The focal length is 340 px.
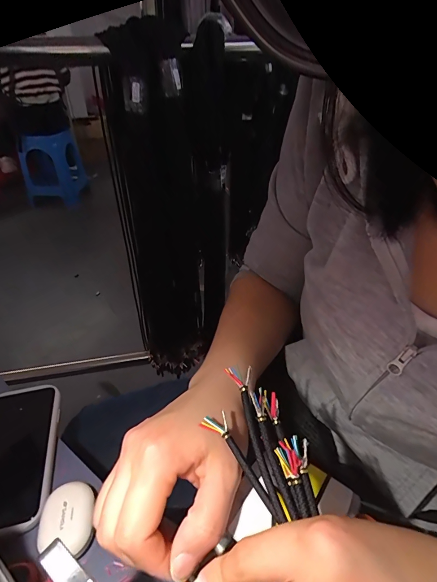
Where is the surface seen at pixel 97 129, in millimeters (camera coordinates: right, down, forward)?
(-854, -1138, 2385)

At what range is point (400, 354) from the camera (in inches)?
8.06

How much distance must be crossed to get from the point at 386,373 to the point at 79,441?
1.353ft

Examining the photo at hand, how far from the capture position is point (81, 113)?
2249mm

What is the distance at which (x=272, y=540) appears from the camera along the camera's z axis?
145 millimetres

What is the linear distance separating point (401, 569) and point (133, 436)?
137 millimetres

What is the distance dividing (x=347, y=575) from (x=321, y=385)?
0.609 ft

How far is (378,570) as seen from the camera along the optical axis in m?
0.123

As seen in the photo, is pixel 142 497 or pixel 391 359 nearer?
pixel 142 497

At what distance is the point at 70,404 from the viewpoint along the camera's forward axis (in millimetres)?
1073

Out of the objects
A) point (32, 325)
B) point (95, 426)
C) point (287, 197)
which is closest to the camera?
point (287, 197)

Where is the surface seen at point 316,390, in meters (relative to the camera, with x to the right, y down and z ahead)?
(0.087, 0.088, 0.300)

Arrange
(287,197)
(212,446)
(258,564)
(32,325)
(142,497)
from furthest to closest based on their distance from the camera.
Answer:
(32,325) > (287,197) > (212,446) > (142,497) > (258,564)

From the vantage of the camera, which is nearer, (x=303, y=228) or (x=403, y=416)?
(x=403, y=416)

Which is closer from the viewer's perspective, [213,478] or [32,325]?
[213,478]

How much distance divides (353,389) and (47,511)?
0.278 meters

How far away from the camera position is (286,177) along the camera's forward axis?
277 millimetres

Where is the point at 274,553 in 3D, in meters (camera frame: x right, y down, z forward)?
(0.023, 0.108, 0.140)

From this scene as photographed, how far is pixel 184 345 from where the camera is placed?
0.856 m

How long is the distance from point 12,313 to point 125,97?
1.637 metres

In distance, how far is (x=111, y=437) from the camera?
1.541ft

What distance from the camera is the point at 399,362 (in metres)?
0.205

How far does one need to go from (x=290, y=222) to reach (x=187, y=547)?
0.239m
